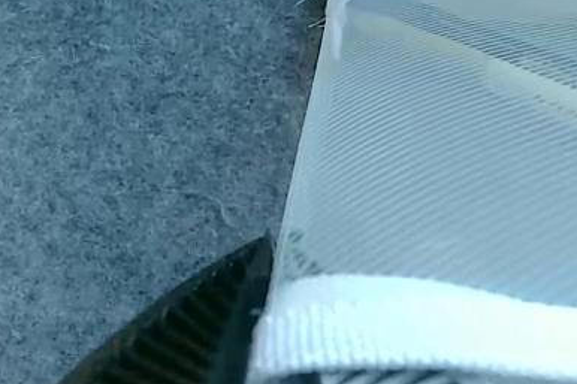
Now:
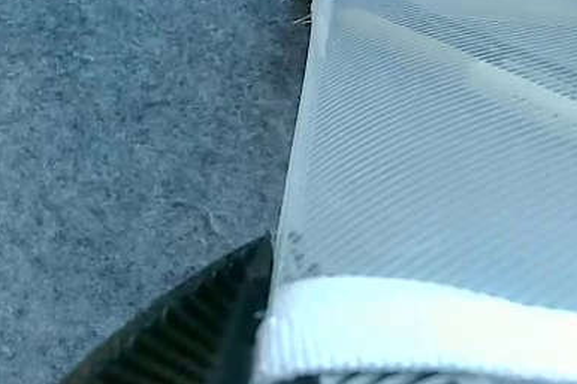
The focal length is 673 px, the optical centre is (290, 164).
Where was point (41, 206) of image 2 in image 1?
[53, 193]
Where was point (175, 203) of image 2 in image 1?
[187, 195]
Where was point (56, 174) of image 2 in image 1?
[69, 161]
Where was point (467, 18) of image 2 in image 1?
[482, 19]
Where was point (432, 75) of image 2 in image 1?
[446, 74]
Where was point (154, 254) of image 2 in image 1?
[165, 244]
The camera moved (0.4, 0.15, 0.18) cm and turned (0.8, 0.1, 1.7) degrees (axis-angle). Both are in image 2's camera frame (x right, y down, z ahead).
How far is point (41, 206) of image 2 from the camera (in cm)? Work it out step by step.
Match in image 1: (53, 193)
Lens distortion: small
With the camera's turn undone = (53, 193) rotated by (-0.8, -0.1, -1.7) degrees = (53, 209)
Shift in x = 53 - 41 = 12 px
Pixels from centre = 53 - 290 = -237 px
Depth = (focal length * move right - pixels from centre * move ahead) / shift = (673 * 0.4 - (-237) * 0.18) / 12 = (269.2 - (-42.66)) / 12 = 311.86 / 12 = 26.0 cm
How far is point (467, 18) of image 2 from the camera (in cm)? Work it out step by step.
Match in image 1: (482, 19)
Lens distortion: small
With the camera's turn undone = (482, 19) rotated by (-0.8, -0.1, -1.7) degrees = (476, 23)
Shift in x = 476 - 467 = 9 px, too small to triangulate
Depth: about 27.4 cm
